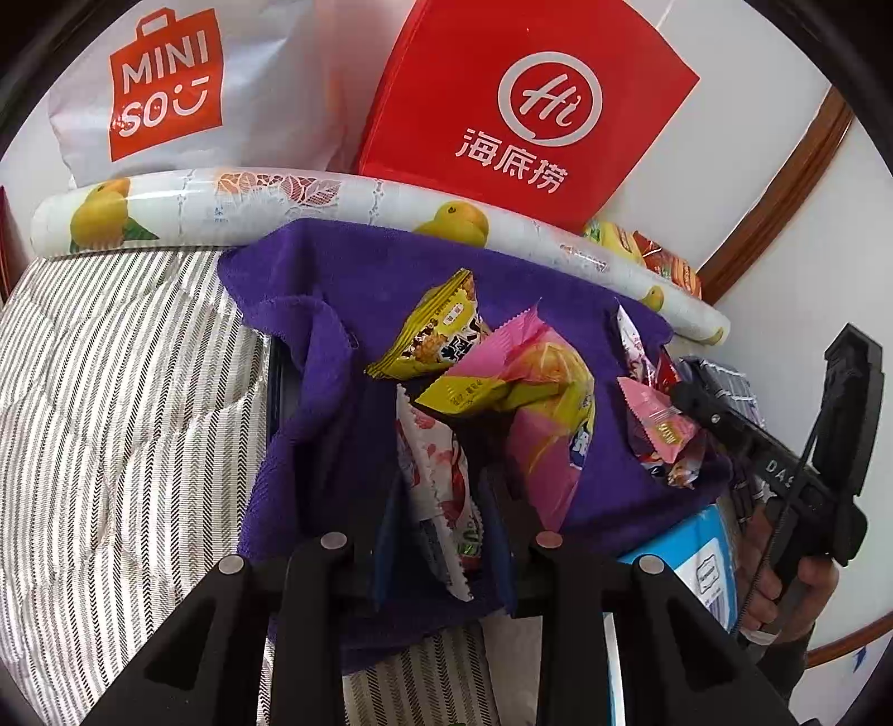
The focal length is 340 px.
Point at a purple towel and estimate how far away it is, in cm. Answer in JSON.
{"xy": [336, 288], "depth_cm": 19.1}
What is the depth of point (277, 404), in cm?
12.1
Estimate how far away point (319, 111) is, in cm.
17.1
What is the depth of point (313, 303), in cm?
15.0
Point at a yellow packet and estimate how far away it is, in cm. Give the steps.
Location: (445, 326)
Endpoints: (386, 377), (476, 296)
Size in the image = √((476 - 386)² + (377 - 296)²) = 121 px
Actual size ≈ 6.1 cm
Depth = focal length · actual size / size in the image = 340 · 6.1 / 121 = 17.1 cm
